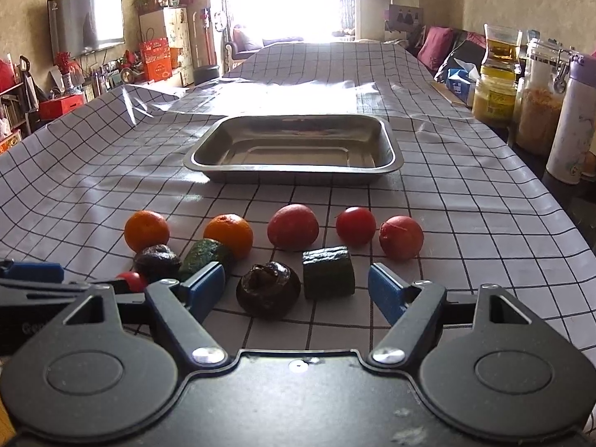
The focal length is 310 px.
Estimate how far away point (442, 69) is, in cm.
95.1
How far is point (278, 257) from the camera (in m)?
0.250
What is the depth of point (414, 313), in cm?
7.2
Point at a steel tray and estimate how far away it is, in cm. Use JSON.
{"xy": [348, 147], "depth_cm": 42.0}
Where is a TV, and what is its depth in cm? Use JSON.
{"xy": [85, 24], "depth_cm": 244.6}
